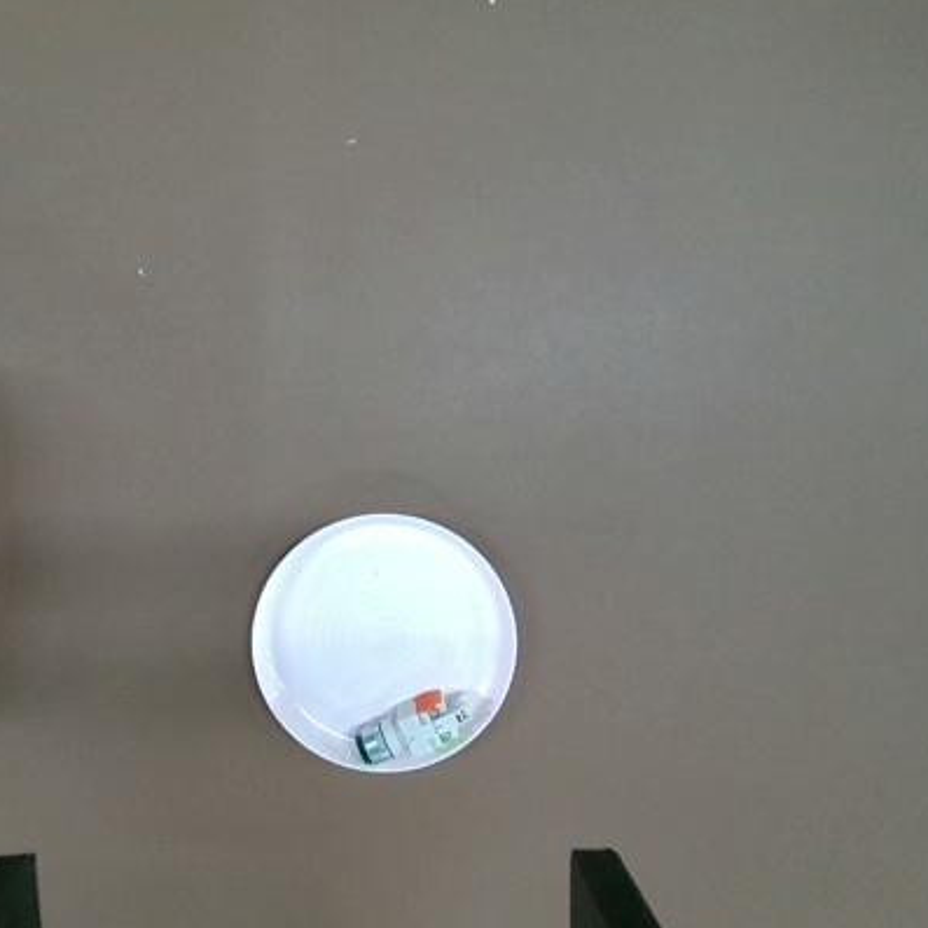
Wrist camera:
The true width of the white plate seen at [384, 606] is 184 millimeters.
